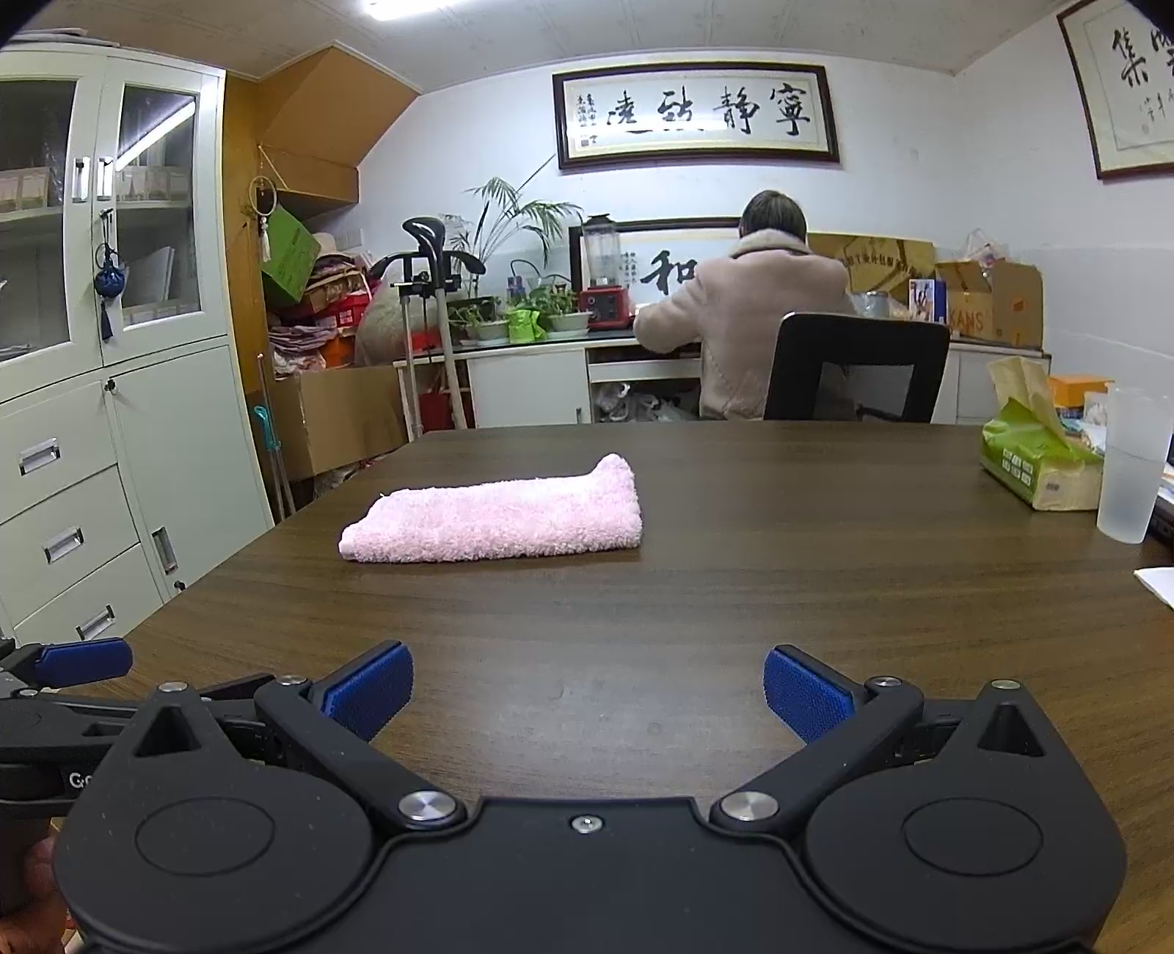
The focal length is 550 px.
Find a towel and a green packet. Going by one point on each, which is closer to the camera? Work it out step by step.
Towel: pixel (593, 511), depth ≈ 43.8 cm
Green packet: pixel (1037, 465), depth ≈ 38.1 cm
Compare the depths: 38.1 < 43.8
Answer: green packet
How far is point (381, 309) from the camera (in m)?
1.856
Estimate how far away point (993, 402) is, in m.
1.474
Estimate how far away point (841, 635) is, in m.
0.280
